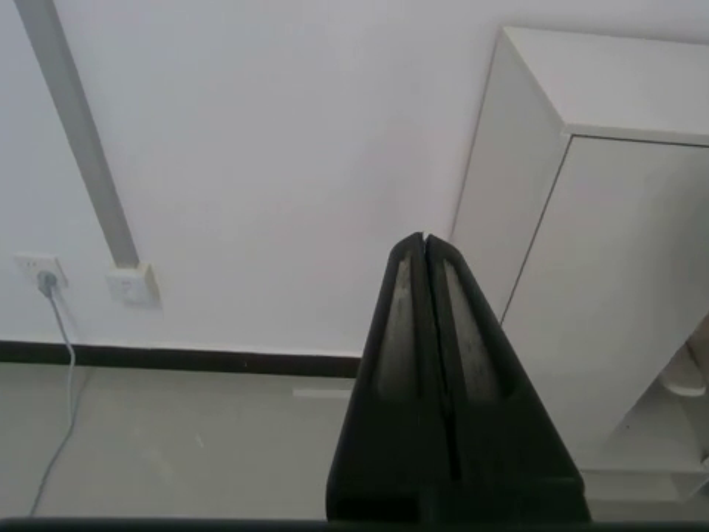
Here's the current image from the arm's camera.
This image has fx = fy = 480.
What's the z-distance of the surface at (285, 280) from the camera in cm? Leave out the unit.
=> 93.9
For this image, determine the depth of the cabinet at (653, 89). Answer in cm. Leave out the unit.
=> 47.7
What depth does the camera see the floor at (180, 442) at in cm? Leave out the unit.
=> 100.1
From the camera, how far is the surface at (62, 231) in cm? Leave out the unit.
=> 86.5
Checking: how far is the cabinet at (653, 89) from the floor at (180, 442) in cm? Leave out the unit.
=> 101.8
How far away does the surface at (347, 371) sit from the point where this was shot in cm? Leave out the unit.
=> 107.2
